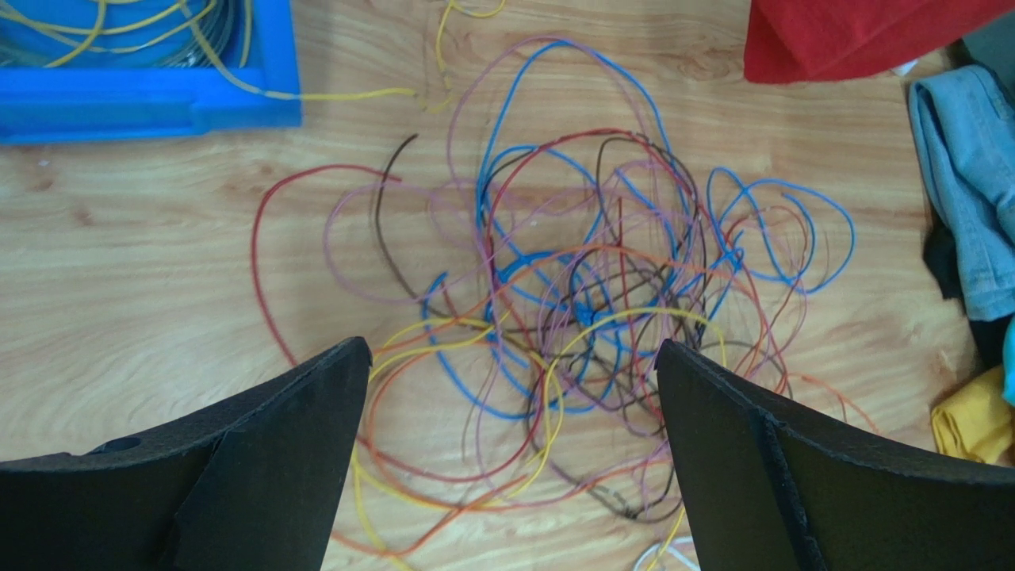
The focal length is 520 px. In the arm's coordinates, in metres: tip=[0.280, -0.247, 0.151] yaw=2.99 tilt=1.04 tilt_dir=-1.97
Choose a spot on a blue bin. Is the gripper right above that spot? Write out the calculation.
Blue bin: at (107, 97)
Going straight down, the gripper lands at: (417, 351)
Error right in the image ≈ -0.127 m
Error up in the image ≈ 0.091 m
Image right, in the arm's axes = (cos(yaw), sin(yaw)) = (cos(2.99), sin(2.99)) = (-0.989, 0.151)
Image up, in the arm's axes = (-sin(yaw), cos(yaw)) = (-0.151, -0.989)
Move = error right × image right + error up × image up = -0.127 × (-0.989, 0.151) + 0.091 × (-0.151, -0.989) = (0.112, -0.109) m
New position = tip + move = (0.280, -0.247) + (0.112, -0.109) = (0.392, -0.356) m
Distance to move = √(0.112² + (-0.109)²) = 0.156 m
Lined up (within 0.02 m)? 0.156 ≥ 0.02, so no
